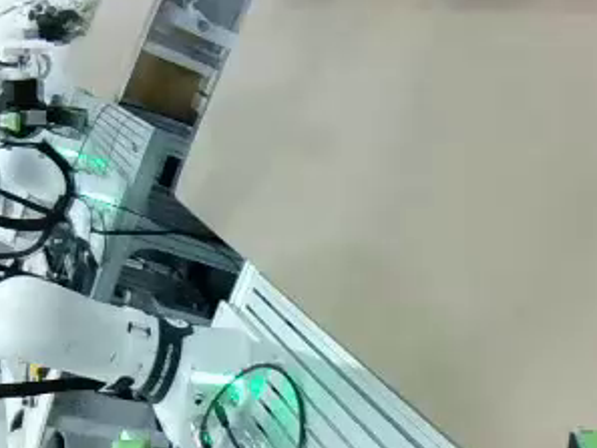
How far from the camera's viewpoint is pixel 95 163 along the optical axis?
2369 mm

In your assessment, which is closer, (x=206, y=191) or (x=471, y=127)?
(x=471, y=127)

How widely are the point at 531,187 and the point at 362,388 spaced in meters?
0.399

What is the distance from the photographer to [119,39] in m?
2.073

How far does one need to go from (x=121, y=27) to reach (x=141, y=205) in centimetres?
55.5

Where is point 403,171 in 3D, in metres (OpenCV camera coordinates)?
(0.093, -0.047, 0.642)

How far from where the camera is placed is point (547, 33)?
1.737ft

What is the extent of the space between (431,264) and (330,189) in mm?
202

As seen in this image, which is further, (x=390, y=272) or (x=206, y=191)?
(x=206, y=191)

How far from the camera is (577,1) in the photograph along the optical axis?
510 millimetres

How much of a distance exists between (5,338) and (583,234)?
2.359 ft

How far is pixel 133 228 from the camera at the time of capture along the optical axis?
2059mm

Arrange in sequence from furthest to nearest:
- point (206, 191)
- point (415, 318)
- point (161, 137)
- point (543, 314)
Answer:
1. point (161, 137)
2. point (206, 191)
3. point (415, 318)
4. point (543, 314)

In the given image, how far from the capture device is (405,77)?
687 millimetres

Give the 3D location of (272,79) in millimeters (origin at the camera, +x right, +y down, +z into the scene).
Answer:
(-36, -195, 969)

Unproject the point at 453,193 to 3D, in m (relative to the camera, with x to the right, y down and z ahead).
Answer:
(0.124, -0.025, 0.574)

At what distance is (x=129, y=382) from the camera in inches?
38.65

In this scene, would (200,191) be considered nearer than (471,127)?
No

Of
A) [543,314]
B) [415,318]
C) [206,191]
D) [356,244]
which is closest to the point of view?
[543,314]

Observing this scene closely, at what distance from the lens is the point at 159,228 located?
2.119 meters

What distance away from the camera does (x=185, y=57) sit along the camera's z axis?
144.28 inches

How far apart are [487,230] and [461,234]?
0.095 feet
